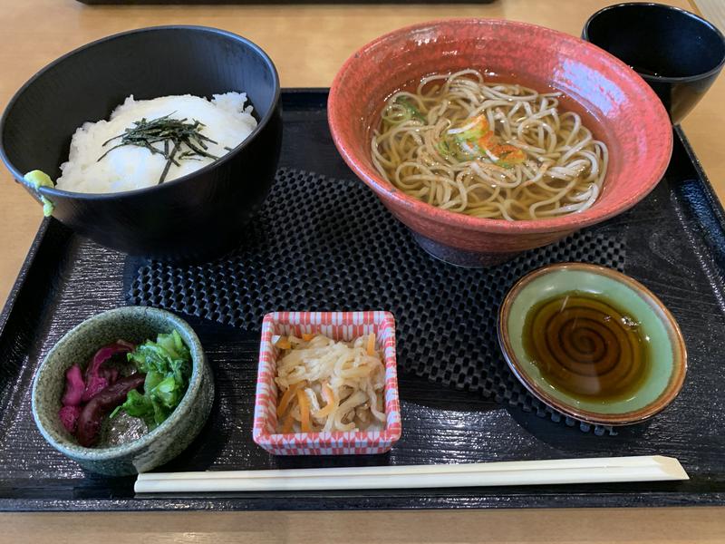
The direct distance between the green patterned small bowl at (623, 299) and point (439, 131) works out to 0.127 metres.
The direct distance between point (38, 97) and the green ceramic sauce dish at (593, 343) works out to 0.273 metres.
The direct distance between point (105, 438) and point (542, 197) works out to 0.227 metres.
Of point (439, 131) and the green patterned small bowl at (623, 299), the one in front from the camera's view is the green patterned small bowl at (623, 299).
